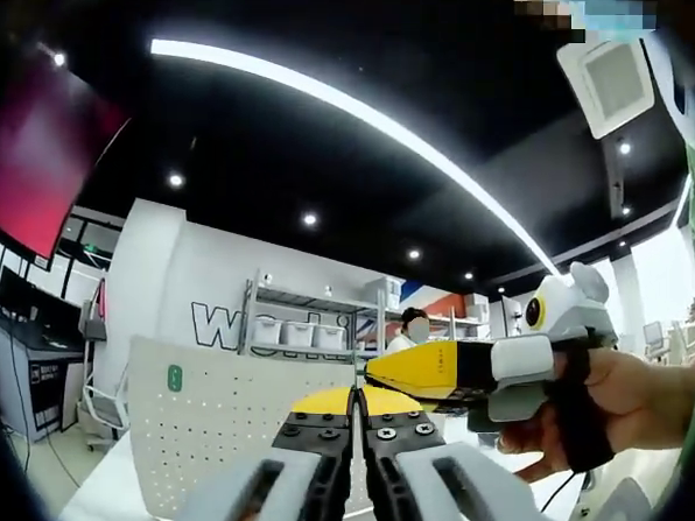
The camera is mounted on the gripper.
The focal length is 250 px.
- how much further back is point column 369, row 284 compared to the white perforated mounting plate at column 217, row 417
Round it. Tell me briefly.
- Approximately 3.1 metres.
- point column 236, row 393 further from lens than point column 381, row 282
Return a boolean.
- false
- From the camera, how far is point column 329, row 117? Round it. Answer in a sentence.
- The camera is 2.0 metres from point column 329, row 117.
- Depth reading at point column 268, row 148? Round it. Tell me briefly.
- Looks like 2.3 metres.
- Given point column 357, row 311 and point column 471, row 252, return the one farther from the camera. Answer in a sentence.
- Point column 471, row 252 is further away.
